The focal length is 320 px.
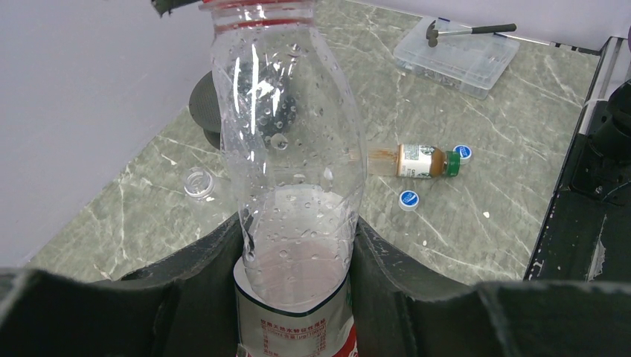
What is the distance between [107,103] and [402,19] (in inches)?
25.99

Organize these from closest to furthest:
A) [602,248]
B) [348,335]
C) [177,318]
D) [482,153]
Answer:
1. [177,318]
2. [348,335]
3. [602,248]
4. [482,153]

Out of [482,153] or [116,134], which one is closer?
[482,153]

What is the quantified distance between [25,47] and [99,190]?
0.269 m

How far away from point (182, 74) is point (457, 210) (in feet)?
1.973

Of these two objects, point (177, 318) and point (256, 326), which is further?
point (256, 326)

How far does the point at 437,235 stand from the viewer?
0.483m

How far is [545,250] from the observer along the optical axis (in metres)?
0.448

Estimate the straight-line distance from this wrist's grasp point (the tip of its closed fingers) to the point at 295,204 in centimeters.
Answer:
6.3

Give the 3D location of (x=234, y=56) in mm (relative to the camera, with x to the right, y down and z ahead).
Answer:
(-20, -30, 78)

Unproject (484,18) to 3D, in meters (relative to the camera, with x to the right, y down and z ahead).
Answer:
(0.392, -0.373, 0.734)

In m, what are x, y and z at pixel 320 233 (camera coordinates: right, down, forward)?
(0.002, 0.015, 0.090)

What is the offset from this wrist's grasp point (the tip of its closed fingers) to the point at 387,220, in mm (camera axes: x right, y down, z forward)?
(121, 46, 358)

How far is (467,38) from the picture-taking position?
644 millimetres

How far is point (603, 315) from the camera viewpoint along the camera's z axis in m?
0.033

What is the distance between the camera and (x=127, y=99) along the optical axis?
1.985 ft

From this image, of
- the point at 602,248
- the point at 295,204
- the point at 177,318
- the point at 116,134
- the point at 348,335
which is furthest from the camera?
the point at 116,134

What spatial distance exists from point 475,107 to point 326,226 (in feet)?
1.988

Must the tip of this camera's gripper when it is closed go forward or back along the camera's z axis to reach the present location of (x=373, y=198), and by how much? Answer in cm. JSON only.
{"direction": "forward", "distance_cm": 38.1}

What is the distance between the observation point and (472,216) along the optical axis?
0.490 metres

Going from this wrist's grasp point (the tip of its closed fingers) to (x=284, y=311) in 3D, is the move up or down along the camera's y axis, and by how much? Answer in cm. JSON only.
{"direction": "down", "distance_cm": 1.9}

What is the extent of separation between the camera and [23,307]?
0.034m

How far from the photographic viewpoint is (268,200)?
86 millimetres

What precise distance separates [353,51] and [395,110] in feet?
0.665

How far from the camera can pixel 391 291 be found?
0.068m

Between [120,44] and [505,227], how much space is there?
0.701 metres
